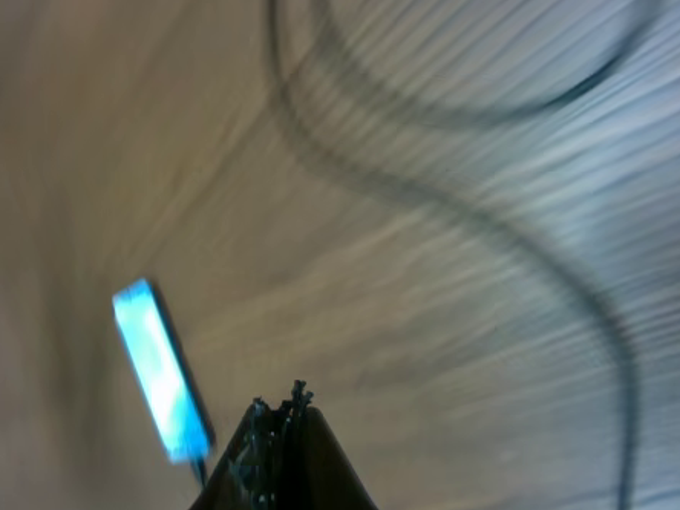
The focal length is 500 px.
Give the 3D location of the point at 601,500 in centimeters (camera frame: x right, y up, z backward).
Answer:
(12.8, -12.1, -25.7)

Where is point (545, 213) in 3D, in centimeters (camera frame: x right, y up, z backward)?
(9.7, 2.0, -24.6)

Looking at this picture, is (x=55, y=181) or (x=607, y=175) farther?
(x=55, y=181)

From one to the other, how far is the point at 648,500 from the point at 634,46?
0.204 m

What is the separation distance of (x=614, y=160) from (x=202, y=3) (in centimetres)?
28.3

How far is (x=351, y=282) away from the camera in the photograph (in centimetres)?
31.5

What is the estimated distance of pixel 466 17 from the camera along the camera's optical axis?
249 mm

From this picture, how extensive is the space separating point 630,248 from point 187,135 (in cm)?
30.0

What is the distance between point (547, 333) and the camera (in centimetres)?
25.6

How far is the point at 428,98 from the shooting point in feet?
0.876

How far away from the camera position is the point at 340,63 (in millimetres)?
291

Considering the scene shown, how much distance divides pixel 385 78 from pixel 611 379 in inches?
7.45

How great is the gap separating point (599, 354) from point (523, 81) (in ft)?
0.437

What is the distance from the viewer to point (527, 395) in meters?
0.267

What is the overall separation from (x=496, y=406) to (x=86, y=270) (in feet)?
1.379

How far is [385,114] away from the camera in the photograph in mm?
282

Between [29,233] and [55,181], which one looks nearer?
[55,181]

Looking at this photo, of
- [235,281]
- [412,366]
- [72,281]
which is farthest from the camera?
[72,281]

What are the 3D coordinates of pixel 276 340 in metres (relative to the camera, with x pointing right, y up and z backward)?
(-0.047, -0.062, -0.361)

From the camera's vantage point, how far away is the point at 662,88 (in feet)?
0.699

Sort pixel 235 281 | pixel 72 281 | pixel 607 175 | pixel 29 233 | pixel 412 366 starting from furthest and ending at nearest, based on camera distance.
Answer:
pixel 29 233
pixel 72 281
pixel 235 281
pixel 412 366
pixel 607 175

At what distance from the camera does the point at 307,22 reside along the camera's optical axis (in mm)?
299

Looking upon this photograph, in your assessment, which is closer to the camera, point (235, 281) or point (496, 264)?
point (496, 264)
